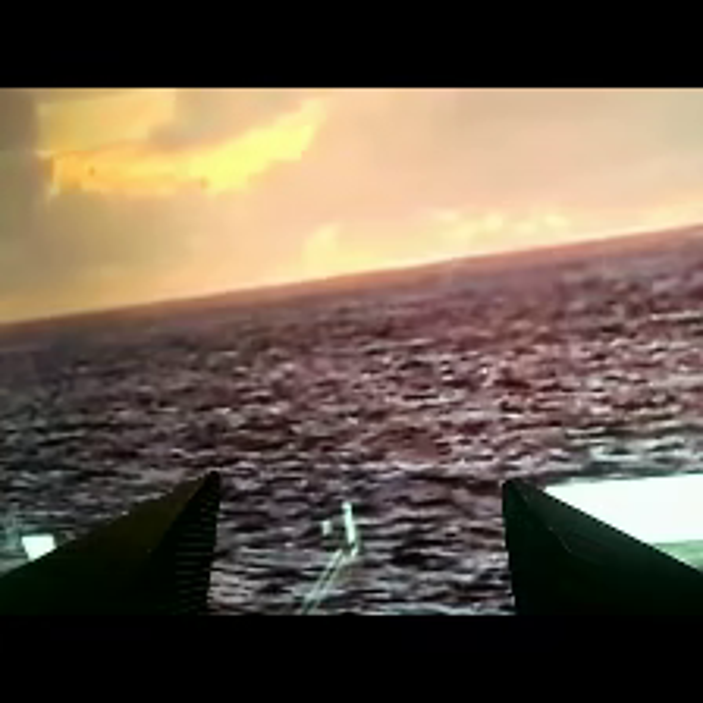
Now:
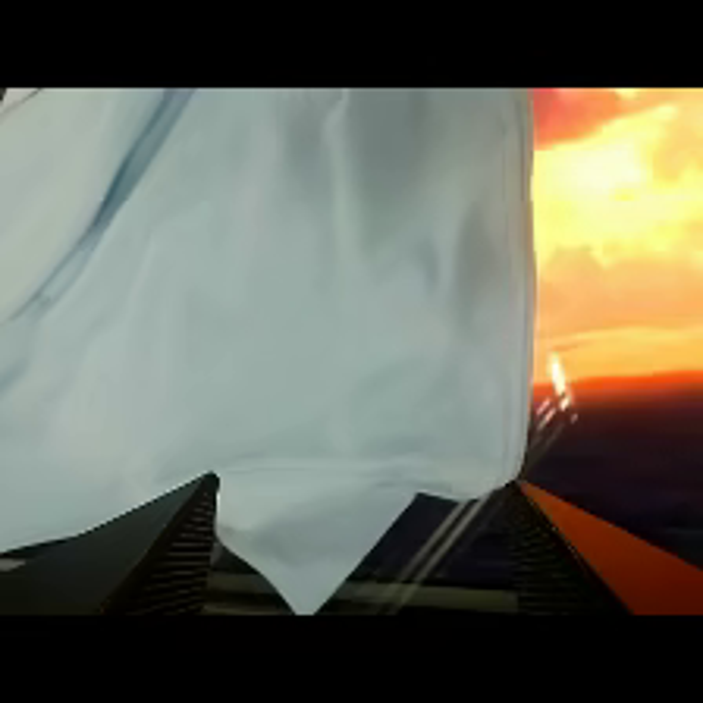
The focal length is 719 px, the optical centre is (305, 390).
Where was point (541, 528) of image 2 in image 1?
on the gripper
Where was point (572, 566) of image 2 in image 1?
on the gripper
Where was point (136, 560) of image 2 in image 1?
on the gripper
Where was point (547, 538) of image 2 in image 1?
on the gripper
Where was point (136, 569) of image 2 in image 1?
on the gripper
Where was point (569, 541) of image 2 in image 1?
on the gripper
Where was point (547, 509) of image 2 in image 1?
on the gripper
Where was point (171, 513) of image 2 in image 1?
on the gripper
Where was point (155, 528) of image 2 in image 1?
on the gripper
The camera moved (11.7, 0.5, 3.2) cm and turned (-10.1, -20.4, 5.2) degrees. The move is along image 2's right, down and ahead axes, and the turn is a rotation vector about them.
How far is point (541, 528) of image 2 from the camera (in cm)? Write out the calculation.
Same point in image 1: it moves with the camera, so can't triangulate
Depth by eye ≈ 14.7 cm
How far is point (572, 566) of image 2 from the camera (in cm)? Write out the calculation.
Same point in image 1: it moves with the camera, so can't triangulate
Depth by eye ≈ 13.2 cm
